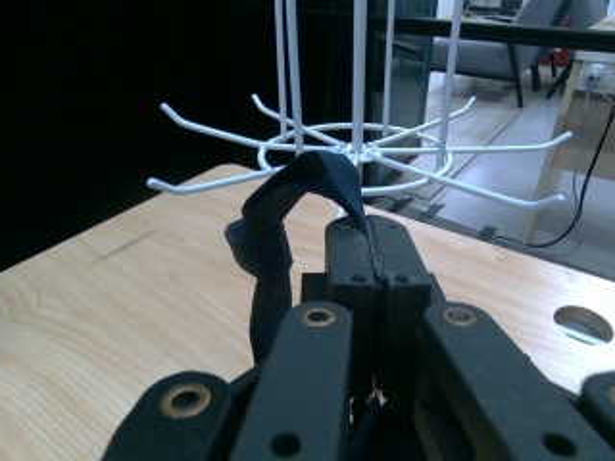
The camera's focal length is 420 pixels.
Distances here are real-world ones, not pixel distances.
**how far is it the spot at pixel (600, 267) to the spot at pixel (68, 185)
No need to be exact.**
Roughly 166 centimeters.

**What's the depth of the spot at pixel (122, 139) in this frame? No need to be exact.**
Roughly 116 centimeters.

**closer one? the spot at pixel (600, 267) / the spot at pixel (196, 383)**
The spot at pixel (196, 383).

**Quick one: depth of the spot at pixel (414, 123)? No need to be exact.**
Roughly 192 centimeters.

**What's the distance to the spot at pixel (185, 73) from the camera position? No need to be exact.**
Roughly 126 centimeters.

